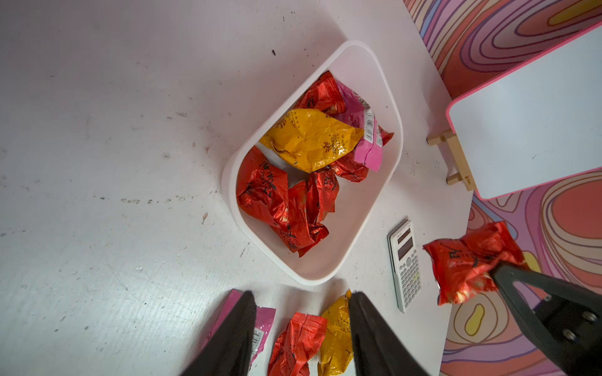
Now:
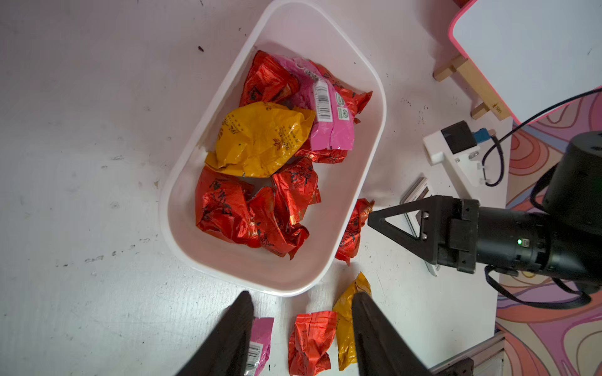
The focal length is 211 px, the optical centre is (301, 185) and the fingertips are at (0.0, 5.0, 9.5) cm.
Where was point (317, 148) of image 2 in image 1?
[356, 160]
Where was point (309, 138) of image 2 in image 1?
[354, 150]
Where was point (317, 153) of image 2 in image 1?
[345, 167]
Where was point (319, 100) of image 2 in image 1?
[367, 123]
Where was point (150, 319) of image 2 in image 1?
[159, 280]
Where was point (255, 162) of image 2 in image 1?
[304, 156]
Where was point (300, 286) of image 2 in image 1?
[313, 279]
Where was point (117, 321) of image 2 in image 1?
[128, 273]
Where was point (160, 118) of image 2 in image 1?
[227, 95]
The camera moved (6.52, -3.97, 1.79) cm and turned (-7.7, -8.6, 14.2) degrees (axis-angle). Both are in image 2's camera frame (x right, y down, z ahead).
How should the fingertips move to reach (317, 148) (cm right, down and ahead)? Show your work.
Same point in image 1: (356, 160)
Lens distortion: small
Without the rotation = (356, 160) rotated by (7.7, 8.6, -14.2) degrees = (381, 111)
Shift in x = 381 - 317 = 64 px
Pixels from centre = 381 - 301 = 80 px
Depth = (focal length * move right - pixels from centre * move ahead) / shift = (211 * 6.52 - 80 * 1.79) / 64 = (1375.72 - 143.2) / 64 = 1232.52 / 64 = 19.3 cm
Right of the camera: about 1.5 cm
Down from the camera: about -3.2 cm
Offset = (right, down, depth) - fingertips = (1.5, -3.2, 19.3) - (0.0, 5.0, 9.5) = (1.5, -8.2, 9.8) cm
If I closed now, would that point be between the fingertips? no
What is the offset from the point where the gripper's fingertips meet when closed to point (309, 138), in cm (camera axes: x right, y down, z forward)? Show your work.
Same point in image 1: (354, 150)
Lens distortion: small
Without the rotation = (354, 150) rotated by (7.7, 8.6, -14.2) degrees = (377, 100)
Shift in x = 377 - 309 = 68 px
Pixels from centre = 377 - 301 = 76 px
Depth = (focal length * move right - pixels from centre * move ahead) / shift = (211 * 6.52 - 76 * 1.79) / 68 = (1375.72 - 136.04) / 68 = 1239.68 / 68 = 18.2 cm
Right of the camera: about 0.7 cm
Down from the camera: about -3.8 cm
Offset = (right, down, depth) - fingertips = (0.7, -3.8, 18.2) - (0.0, 5.0, 9.5) = (0.7, -8.8, 8.7) cm
If I closed now, would that point be between the fingertips? no
